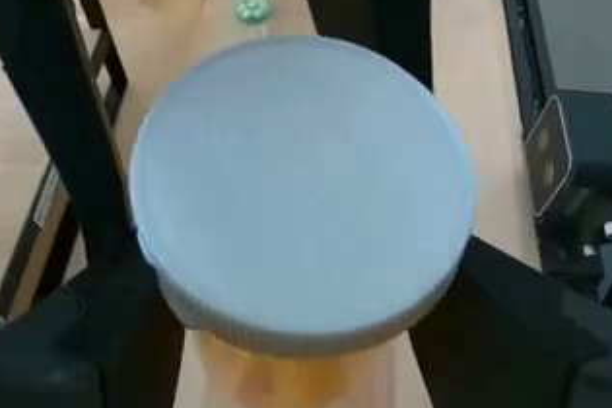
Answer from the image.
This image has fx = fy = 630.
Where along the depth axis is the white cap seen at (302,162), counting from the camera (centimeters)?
8.4 cm
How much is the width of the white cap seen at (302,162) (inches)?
1.7 in
